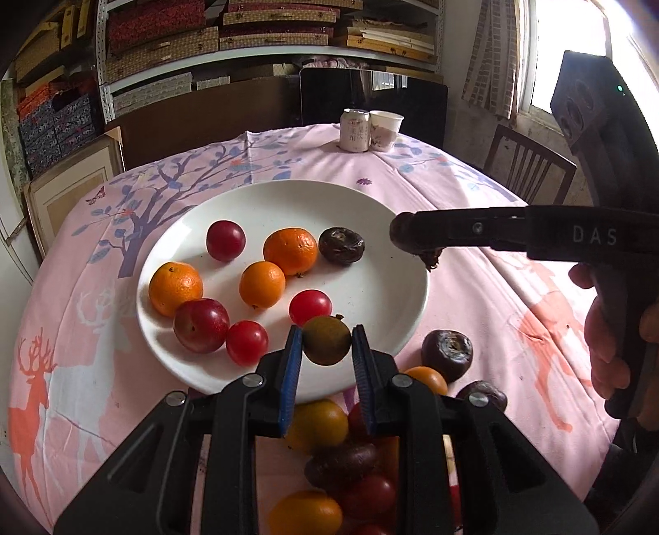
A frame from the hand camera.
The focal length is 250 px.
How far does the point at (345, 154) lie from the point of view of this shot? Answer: About 18.9 inches.
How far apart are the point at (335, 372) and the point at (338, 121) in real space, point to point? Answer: About 49.2 inches.
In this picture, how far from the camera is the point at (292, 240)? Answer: About 8.0 inches.
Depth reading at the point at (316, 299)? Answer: About 7.1 inches.
